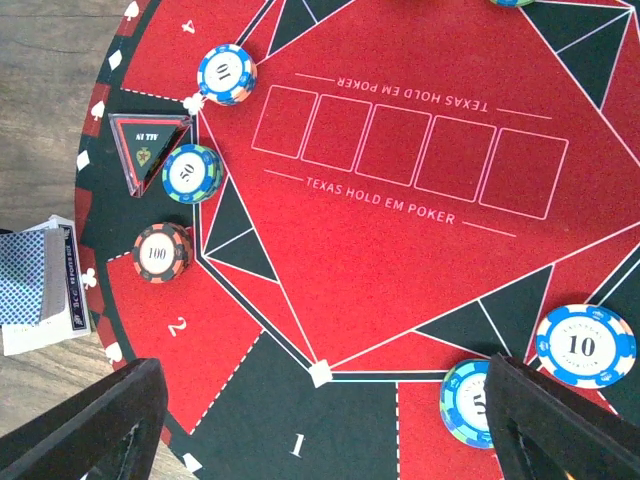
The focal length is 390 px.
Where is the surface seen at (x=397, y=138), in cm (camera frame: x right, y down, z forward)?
(4.8, -6.2, 23.7)

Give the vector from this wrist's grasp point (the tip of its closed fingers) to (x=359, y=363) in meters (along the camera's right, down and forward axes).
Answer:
(0.023, 0.038, 0.134)

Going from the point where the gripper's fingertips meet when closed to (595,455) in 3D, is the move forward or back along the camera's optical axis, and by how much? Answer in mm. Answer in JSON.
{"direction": "back", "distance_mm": 37}

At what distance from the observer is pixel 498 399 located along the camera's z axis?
0.088 m

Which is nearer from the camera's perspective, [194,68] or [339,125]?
[339,125]

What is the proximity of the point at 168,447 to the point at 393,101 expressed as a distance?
0.271 meters

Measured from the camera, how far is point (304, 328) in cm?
24.1

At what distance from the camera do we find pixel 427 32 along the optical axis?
23.8 cm

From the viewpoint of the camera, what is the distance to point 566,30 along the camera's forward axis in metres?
0.216

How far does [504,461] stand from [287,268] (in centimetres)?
17.7

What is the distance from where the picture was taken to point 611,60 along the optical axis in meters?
0.208

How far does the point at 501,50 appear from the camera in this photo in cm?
22.5

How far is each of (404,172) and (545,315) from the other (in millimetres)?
109

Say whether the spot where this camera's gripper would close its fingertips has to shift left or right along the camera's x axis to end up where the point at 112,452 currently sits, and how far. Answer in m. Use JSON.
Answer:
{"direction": "left", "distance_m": 0.043}

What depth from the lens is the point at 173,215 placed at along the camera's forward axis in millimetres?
277

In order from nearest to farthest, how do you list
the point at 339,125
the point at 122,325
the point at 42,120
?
the point at 339,125 → the point at 122,325 → the point at 42,120

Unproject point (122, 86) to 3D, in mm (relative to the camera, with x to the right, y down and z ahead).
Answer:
(-153, -120, 303)

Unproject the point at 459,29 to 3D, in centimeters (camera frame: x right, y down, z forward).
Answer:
(8.5, -12.7, 23.3)

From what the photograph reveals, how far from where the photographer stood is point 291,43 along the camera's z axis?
26.5 cm

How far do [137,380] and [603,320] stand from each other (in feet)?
0.679

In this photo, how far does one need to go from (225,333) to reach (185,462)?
0.090 m

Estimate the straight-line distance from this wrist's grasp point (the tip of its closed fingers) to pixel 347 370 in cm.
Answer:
14.3

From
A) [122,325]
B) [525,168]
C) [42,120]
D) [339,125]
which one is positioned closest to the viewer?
[525,168]

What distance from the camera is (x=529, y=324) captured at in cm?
20.6

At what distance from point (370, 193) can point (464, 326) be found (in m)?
0.093

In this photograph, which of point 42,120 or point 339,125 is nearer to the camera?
point 339,125
